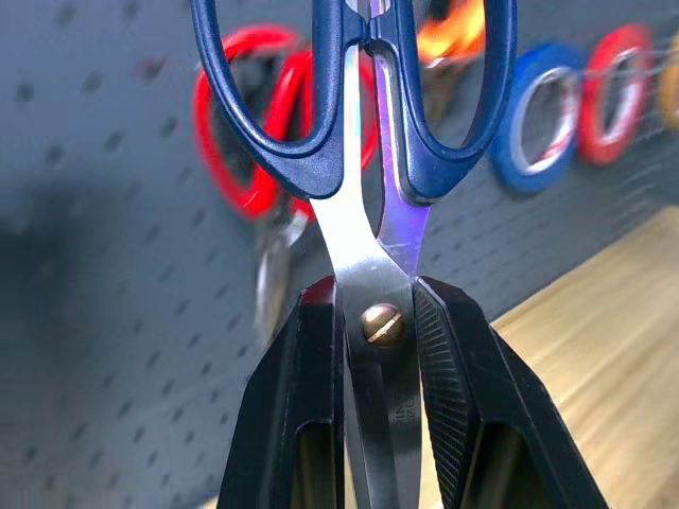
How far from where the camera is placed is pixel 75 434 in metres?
0.238

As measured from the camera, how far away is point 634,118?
1.269 ft

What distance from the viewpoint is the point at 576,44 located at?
32.2cm

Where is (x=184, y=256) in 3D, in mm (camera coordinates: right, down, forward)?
(-84, -2, 226)

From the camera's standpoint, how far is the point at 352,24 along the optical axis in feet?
0.309

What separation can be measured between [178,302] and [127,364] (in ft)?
0.150

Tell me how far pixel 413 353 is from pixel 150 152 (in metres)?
0.163

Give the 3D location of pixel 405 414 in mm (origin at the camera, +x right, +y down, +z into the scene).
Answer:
(16, 37, 100)

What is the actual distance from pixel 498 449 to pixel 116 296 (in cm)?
20.8

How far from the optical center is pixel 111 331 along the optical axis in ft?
0.732

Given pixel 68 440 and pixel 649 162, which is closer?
pixel 68 440

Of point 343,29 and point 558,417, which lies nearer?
point 558,417

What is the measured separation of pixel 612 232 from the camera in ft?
1.631

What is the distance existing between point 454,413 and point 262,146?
6.4 centimetres

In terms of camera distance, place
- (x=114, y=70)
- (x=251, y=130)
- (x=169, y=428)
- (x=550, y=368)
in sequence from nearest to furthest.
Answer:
1. (x=251, y=130)
2. (x=114, y=70)
3. (x=169, y=428)
4. (x=550, y=368)

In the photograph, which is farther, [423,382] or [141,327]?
[141,327]

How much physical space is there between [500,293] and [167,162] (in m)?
0.326

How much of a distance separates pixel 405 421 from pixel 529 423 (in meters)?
0.044

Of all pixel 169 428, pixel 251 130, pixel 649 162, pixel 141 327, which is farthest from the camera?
pixel 649 162

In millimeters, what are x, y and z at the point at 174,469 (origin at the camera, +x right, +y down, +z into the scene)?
(-113, 145, 286)

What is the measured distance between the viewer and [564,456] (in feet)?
0.187

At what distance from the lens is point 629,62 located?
1.170ft

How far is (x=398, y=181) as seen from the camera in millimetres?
98
